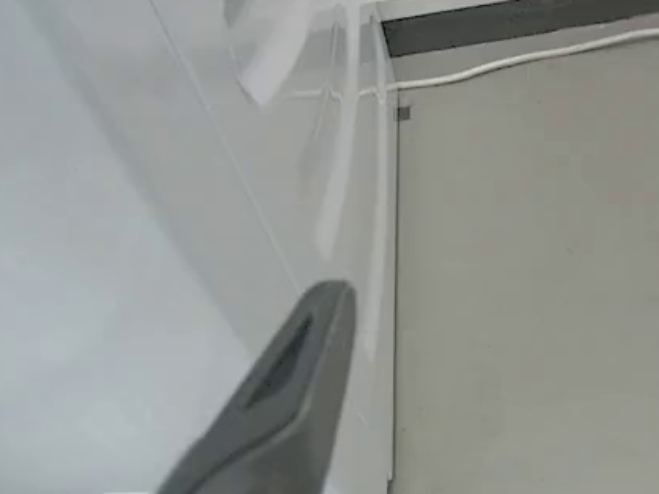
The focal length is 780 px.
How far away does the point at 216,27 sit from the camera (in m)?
0.301

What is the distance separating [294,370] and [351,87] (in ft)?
1.572

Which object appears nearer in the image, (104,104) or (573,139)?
(104,104)

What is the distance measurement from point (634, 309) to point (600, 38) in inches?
12.74

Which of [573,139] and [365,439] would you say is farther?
[573,139]

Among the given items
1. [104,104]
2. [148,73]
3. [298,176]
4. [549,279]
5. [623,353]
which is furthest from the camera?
[549,279]

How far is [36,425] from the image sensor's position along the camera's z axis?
337mm

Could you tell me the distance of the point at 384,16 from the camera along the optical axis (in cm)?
78.2

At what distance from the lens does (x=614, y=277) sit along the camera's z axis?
21.72 inches

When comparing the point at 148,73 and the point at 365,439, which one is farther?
the point at 365,439

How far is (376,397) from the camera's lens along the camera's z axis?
0.475m

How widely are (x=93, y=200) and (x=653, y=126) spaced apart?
1.761ft

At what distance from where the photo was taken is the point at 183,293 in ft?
0.878

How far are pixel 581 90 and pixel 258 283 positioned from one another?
496 millimetres

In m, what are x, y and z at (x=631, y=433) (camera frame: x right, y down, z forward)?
(0.193, 0.121, 0.469)

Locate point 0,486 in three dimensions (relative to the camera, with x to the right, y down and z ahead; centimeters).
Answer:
(-14.6, 10.9, 38.1)

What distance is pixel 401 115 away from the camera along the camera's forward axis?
74.8cm

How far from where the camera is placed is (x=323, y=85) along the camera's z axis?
0.463 metres

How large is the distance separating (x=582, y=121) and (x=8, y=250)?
0.532 m

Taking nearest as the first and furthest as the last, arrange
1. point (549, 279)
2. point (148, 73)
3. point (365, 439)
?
point (148, 73) < point (365, 439) < point (549, 279)

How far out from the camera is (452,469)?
493mm

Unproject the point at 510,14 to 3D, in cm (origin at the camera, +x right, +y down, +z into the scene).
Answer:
(17.9, -23.3, 75.2)

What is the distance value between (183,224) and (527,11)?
59.7cm
